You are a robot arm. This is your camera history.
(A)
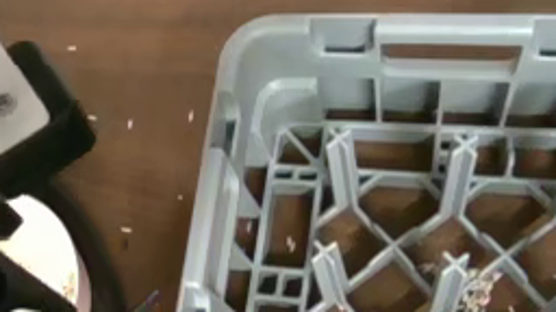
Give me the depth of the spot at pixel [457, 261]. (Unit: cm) approximately 28.8 centimetres
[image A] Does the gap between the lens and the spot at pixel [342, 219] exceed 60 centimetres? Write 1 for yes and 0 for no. 0
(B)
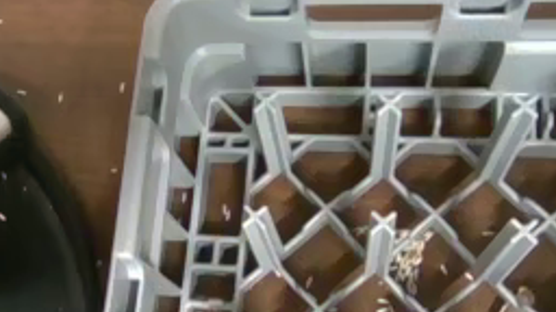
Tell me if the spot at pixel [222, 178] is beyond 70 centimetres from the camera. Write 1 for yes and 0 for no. 0
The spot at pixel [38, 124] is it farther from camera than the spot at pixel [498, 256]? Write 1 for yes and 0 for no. 1
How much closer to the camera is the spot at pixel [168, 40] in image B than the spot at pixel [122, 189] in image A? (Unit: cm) 9.3 centimetres
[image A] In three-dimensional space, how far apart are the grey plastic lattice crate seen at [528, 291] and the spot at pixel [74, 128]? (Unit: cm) approximately 23.7 centimetres
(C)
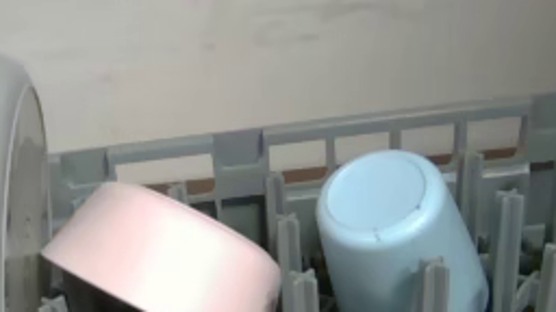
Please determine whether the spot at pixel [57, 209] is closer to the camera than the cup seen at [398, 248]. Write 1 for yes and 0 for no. 0
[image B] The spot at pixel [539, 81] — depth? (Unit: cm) approximately 38.2 centimetres
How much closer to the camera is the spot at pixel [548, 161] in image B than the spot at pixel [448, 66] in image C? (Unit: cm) 23.7 centimetres
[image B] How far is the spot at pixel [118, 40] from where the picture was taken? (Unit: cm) approximately 45.0 centimetres
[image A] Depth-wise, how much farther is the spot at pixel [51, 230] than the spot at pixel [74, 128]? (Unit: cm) approximately 14.5 centimetres
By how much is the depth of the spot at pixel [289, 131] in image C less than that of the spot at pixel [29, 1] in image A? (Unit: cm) 7.3 centimetres
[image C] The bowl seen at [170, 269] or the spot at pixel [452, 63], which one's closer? the bowl seen at [170, 269]
